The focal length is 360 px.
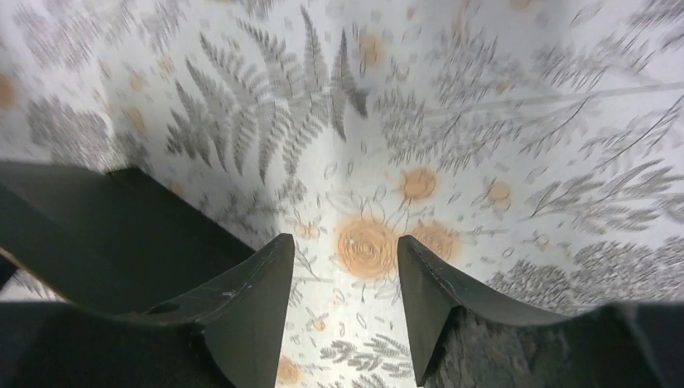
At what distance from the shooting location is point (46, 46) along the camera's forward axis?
272mm

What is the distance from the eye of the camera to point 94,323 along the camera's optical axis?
39 mm

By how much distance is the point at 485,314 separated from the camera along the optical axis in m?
0.07

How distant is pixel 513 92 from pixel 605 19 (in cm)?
4.8

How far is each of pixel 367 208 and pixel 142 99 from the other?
0.18m

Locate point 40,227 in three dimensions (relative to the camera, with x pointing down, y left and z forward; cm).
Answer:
(1.6, 14.7, 17.4)

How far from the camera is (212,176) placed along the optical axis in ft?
0.85

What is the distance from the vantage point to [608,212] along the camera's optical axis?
0.18 m

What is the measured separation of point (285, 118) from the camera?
22.7 centimetres

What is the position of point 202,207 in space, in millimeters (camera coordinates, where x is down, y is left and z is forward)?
(10, 105, 270)

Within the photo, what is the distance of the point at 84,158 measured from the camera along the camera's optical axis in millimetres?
295

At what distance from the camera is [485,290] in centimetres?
8.6

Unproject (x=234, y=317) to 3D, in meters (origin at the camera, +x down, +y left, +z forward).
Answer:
(0.025, 0.022, 0.074)

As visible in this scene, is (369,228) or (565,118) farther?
(369,228)

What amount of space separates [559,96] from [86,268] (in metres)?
0.24

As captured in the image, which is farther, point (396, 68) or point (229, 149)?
point (229, 149)

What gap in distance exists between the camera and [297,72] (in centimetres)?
21.5

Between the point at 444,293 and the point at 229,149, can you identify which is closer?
the point at 444,293

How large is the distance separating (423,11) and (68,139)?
0.29 metres

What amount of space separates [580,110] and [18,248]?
0.897 feet

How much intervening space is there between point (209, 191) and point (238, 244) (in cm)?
4.4

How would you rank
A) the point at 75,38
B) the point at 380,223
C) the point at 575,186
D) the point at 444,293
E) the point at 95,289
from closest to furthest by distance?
the point at 444,293, the point at 95,289, the point at 575,186, the point at 380,223, the point at 75,38

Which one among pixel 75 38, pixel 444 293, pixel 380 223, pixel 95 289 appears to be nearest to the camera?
pixel 444 293
